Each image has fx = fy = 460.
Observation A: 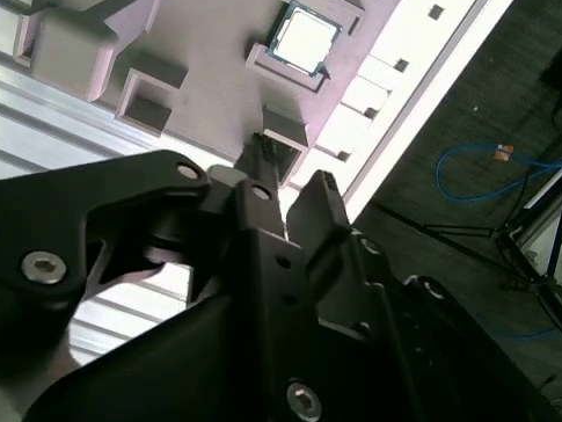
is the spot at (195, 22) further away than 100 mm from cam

yes

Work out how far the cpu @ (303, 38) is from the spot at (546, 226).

1237 mm

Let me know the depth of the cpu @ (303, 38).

298 mm

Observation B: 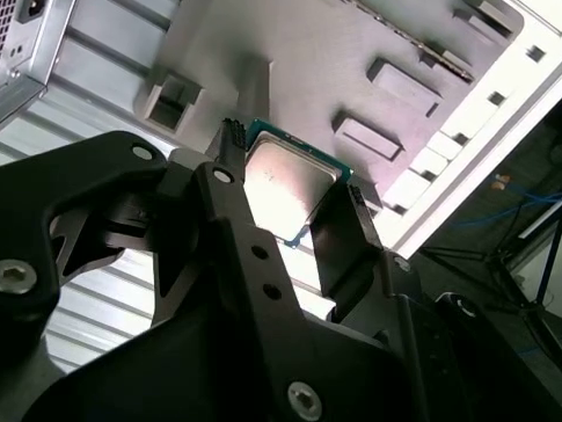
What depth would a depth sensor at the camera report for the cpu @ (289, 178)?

154 mm

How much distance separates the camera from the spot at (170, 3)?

317 mm

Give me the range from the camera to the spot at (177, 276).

103 mm

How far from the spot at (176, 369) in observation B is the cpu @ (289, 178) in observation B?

95 mm

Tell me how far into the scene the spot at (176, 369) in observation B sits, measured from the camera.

68 mm

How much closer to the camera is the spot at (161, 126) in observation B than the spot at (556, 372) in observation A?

1528 mm

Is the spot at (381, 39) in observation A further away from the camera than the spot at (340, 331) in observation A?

yes

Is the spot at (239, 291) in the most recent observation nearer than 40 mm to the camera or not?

no

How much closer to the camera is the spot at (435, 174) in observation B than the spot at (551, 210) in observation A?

879 mm

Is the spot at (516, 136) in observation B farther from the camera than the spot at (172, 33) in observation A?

yes

